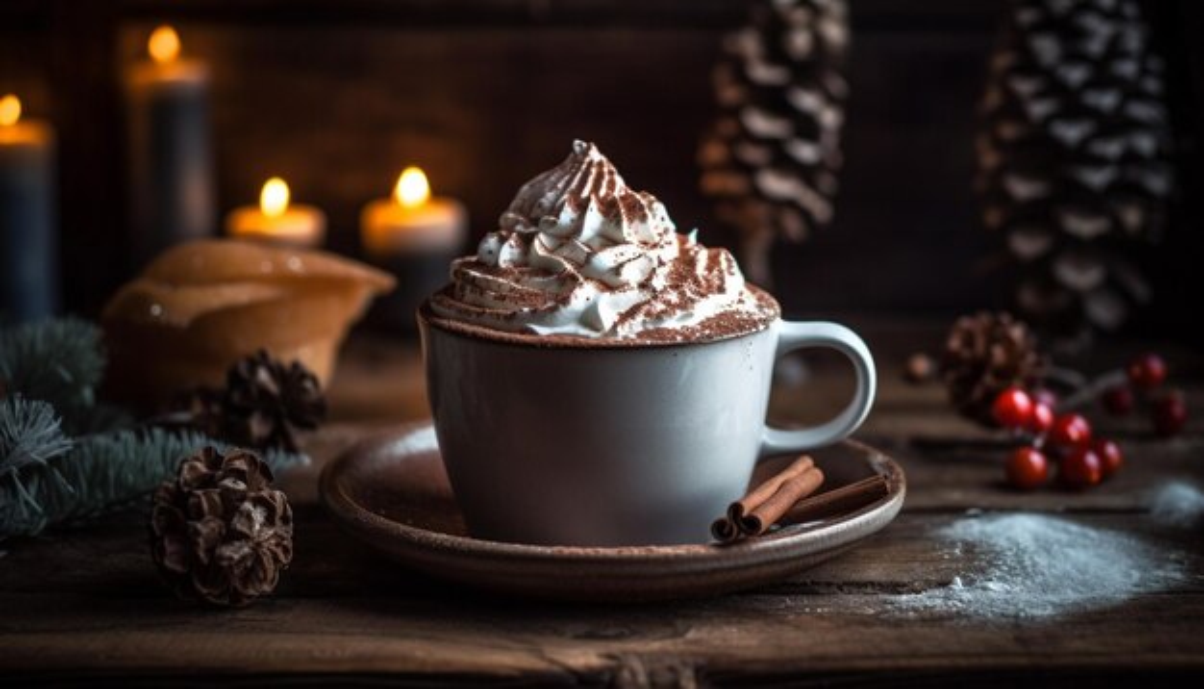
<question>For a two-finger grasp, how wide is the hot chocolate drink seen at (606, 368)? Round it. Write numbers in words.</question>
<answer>thirteen centimetres</answer>
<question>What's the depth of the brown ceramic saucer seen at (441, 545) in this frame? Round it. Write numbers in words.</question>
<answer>sixty-seven centimetres</answer>
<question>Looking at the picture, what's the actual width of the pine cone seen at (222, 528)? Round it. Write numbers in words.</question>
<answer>four centimetres</answer>
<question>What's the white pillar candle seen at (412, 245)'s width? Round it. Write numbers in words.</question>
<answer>four centimetres</answer>
